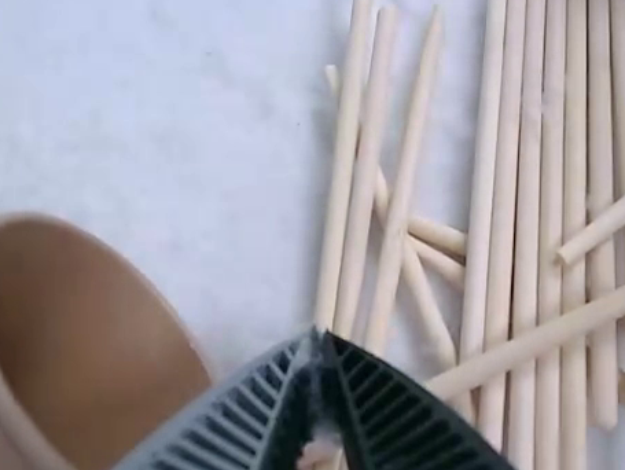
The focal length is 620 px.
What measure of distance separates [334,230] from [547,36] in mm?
82

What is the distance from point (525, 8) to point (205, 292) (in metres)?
0.123

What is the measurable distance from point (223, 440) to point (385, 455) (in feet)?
0.083

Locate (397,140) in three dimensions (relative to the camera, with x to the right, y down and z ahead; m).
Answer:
(0.024, -0.026, 0.170)

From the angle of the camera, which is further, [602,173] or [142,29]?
[142,29]

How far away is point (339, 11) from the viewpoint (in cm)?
18.9

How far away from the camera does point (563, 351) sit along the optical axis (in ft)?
0.450

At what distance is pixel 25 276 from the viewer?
0.139 m

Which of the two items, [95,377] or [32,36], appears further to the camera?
[32,36]

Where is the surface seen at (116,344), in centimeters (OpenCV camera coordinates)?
(-4.9, 2.8, 16.1)

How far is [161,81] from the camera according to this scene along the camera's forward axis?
19.7 cm

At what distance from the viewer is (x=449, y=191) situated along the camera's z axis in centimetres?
16.2

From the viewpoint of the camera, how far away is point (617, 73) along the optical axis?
0.165m

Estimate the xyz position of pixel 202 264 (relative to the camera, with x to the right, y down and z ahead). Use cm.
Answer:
(-3.1, 0.8, 17.5)

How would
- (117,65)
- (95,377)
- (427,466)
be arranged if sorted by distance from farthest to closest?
(117,65), (95,377), (427,466)

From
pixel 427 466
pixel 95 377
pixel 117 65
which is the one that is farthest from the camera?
pixel 117 65

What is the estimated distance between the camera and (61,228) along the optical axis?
139 mm

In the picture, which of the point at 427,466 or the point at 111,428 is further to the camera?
the point at 111,428

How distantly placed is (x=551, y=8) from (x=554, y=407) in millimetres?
111

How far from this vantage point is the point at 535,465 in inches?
5.42

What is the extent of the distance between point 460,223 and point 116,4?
13.7 centimetres

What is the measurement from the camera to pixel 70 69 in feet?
0.677

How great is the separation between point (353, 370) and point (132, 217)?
97mm
